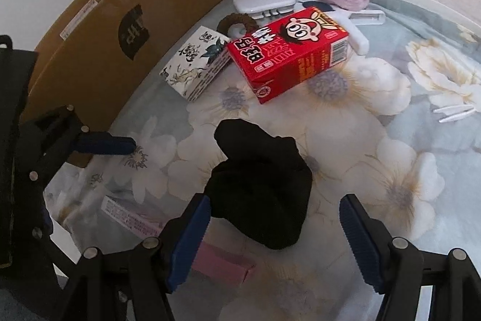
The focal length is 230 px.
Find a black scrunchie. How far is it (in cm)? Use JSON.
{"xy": [262, 183], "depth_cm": 12.5}
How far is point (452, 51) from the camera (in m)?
0.15
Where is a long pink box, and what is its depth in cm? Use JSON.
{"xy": [215, 260], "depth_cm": 12.7}
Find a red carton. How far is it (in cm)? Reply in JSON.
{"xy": [288, 52], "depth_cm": 14.8}
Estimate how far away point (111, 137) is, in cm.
15.8
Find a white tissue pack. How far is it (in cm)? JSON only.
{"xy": [197, 66], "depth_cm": 17.7}
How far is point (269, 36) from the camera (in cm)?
15.8
